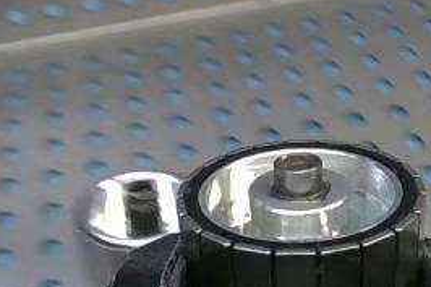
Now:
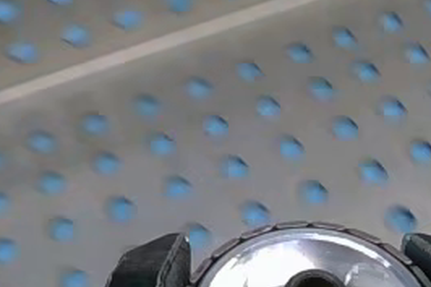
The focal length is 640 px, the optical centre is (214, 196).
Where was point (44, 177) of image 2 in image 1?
[11, 94]
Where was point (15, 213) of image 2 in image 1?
out of view
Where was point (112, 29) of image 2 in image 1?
[79, 11]
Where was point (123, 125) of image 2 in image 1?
[72, 71]
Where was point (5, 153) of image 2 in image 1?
out of view
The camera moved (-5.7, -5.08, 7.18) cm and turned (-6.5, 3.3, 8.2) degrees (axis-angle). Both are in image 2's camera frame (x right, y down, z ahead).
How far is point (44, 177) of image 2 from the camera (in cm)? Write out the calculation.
Match in image 1: (11, 94)
Lens distortion: small
With the camera's turn undone = (11, 94) rotated by (6.5, -3.3, -8.2) degrees = (-54, 50)
Disparity in y = 50 - 177 = -127 px
Pixels from centre = 50 - 196 = -146 px
Depth = (focal length × move down - pixels from centre × move ahead) / disparity = (640 × (-5.08) - (-146) × 7.18) / (-127) = (-3251.2 - (-1048.28)) / (-127) = -2202.92 / (-127) = 17.3 cm
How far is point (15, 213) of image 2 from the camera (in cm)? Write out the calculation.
Match in image 1: out of view, so can't triangulate
Depth ≈ 16.8 cm
